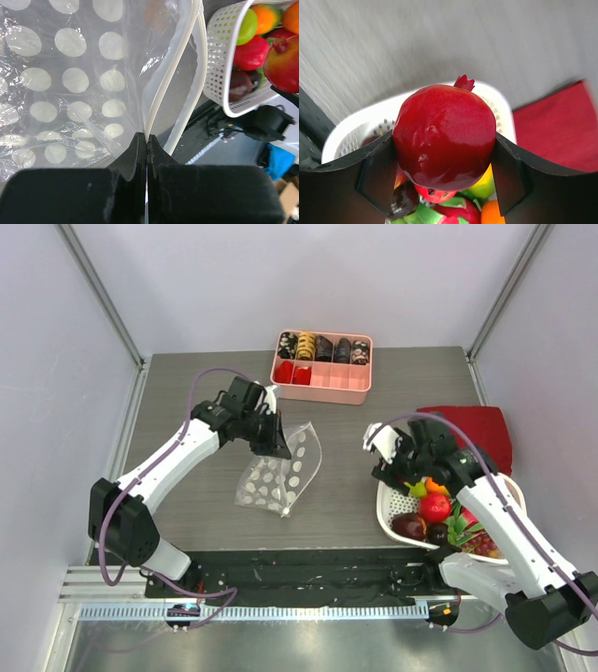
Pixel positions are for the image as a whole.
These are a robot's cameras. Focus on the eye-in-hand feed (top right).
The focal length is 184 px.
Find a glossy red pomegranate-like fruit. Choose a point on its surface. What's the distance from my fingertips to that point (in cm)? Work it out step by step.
Where the fingertips would meet: pixel (445, 133), depth: about 14.9 cm
Glossy red pomegranate-like fruit: pixel (445, 135), depth: about 10.2 cm
Ahead = object depth - fingertip depth = 10.2 - 14.9 = -4.7 cm
Right of the fingertips: about 0.0 cm
Down from the fingertips: about -0.5 cm
Straight-line distance = sqrt(ahead^2 + right^2 + down^2) = sqrt((-4.7)^2 + 0.0^2 + (-0.5)^2) = 4.7 cm
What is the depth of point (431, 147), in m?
0.10
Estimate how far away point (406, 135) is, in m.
0.11
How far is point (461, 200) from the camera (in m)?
0.31
